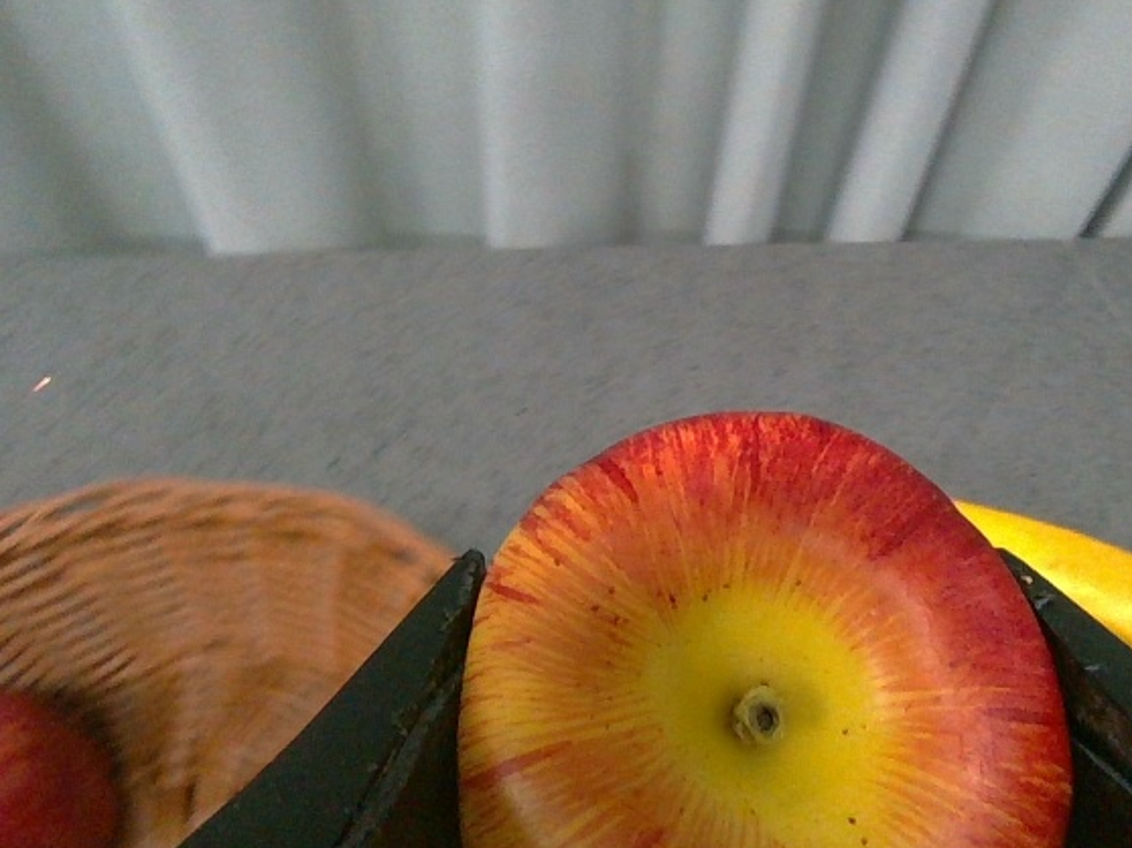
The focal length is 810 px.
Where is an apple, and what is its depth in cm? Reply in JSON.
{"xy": [755, 652], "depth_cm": 7.8}
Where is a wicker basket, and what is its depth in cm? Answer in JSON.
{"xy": [195, 615], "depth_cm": 25.6}
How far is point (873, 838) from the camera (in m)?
0.069
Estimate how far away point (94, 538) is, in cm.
23.8
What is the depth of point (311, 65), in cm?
37.3
